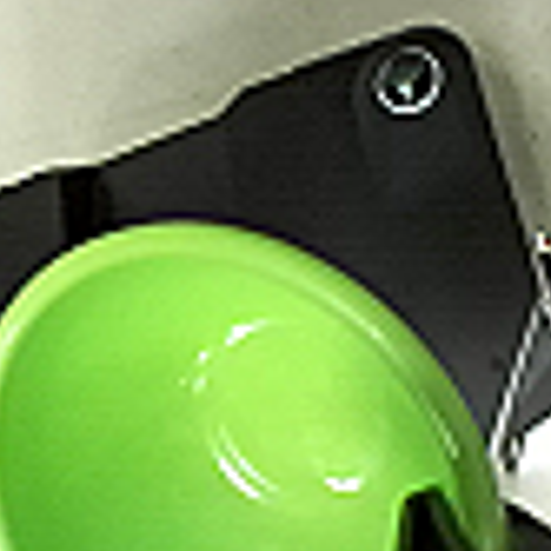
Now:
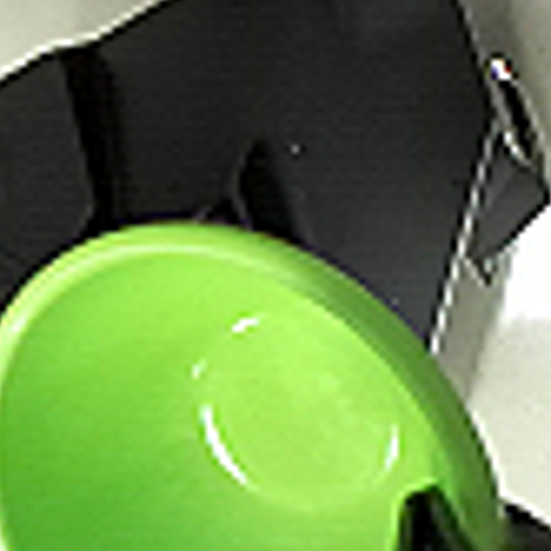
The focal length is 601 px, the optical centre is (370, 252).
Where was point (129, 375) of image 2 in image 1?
moved
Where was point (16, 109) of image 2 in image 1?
[1, 225]
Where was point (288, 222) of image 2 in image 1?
hidden
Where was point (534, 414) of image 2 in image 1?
out of view
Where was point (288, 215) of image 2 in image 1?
hidden
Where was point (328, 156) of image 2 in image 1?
hidden
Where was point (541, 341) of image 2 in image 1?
out of view
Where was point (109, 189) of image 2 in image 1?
hidden
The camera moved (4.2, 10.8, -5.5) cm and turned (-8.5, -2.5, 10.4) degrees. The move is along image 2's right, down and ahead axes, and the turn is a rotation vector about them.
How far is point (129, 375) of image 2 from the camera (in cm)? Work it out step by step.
Match in image 1: it moved, so can't triangulate
Depth ≈ 16.5 cm
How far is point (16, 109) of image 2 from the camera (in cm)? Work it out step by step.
Match in image 1: (1, 225)
Lens distortion: small
With the camera's turn undone = (1, 225) rotated by (8.5, 2.5, -10.4) degrees = (26, 201)
Parallax in y = 201 - 109 = 92 px
Pixels from centre = 201 - 252 = -51 px
Depth = (focal length * move down - pixels from centre * move ahead) / parallax = (601 * 10.8 - (-51) * (-5.5)) / 92 = (6490.8 - 280.5) / 92 = 6210.3 / 92 = 67.5 cm
